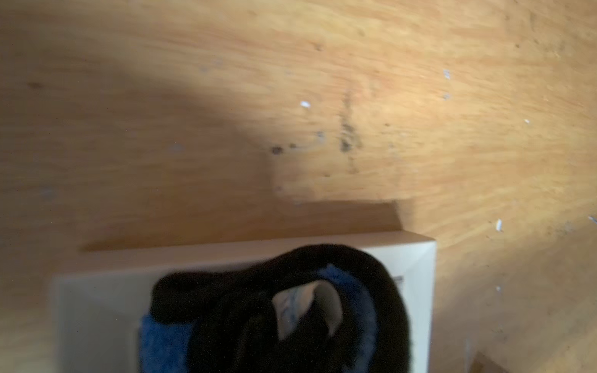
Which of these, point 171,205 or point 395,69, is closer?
point 171,205

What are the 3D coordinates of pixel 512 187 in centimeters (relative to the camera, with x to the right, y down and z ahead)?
(15.5, 0.1, 19.2)

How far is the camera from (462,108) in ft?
0.520

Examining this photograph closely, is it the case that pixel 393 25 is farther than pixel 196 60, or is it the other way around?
pixel 393 25

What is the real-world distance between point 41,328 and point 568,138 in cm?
35.4

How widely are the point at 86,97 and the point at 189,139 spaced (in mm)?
30

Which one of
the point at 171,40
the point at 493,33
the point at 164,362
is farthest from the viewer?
the point at 493,33

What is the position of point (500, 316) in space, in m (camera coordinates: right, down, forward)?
(0.154, 0.093, 0.199)

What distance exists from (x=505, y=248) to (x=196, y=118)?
8.89 inches

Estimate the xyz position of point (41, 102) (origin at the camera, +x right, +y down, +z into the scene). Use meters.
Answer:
(-0.072, -0.022, 0.070)

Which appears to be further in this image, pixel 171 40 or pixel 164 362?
pixel 171 40

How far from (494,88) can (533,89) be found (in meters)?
0.051

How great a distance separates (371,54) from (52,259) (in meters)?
0.142

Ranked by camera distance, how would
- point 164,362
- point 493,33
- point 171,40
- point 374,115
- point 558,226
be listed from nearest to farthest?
point 164,362 < point 171,40 < point 374,115 < point 493,33 < point 558,226

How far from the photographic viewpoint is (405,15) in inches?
5.21

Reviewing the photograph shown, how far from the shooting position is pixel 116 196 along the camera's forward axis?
0.261 ft

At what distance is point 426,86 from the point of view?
0.469 feet

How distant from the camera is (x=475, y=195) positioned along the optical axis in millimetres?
172

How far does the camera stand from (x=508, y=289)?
0.202 metres

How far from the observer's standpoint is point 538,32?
193mm

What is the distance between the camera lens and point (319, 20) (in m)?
0.110

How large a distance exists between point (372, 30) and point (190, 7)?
8.0 centimetres

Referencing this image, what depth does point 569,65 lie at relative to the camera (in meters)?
0.220
